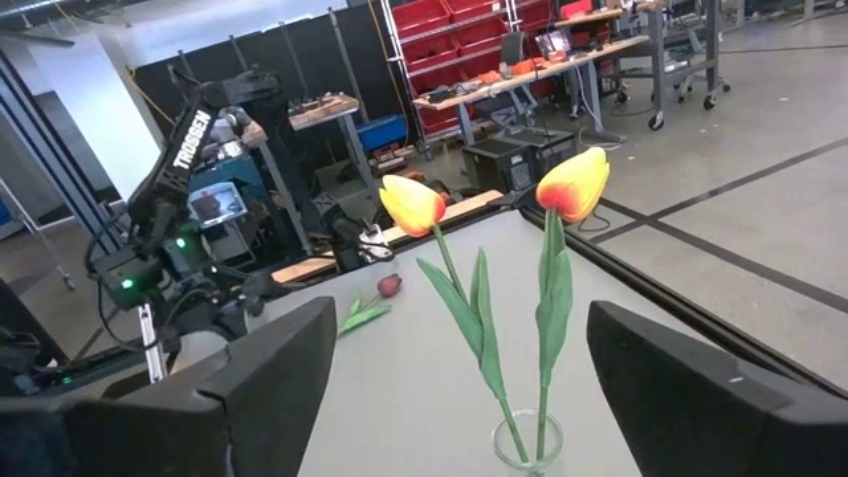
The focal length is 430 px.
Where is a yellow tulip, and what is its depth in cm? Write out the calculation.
Position in the image: (570, 190)
Edge pixels: (553, 209), (604, 157)
Apparent size = √((604 − 553)² + (209 − 157)²) = 73 px
Actual size ≈ 4.0 cm
Depth = focal length × actual size / apparent size = 430 × 4.0 / 73 = 23.6 cm
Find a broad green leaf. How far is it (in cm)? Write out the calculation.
Position in the image: (460, 310)
Edge pixels: (430, 263), (482, 347)
Apparent size = √((482 − 430)² + (347 − 263)²) = 99 px
Actual size ≈ 6.6 cm
Depth = focal length × actual size / apparent size = 430 × 6.6 / 99 = 28.7 cm
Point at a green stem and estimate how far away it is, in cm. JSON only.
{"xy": [505, 404], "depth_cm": 29.6}
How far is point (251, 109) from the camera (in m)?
0.707
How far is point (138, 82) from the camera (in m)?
3.949
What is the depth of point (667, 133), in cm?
332.9
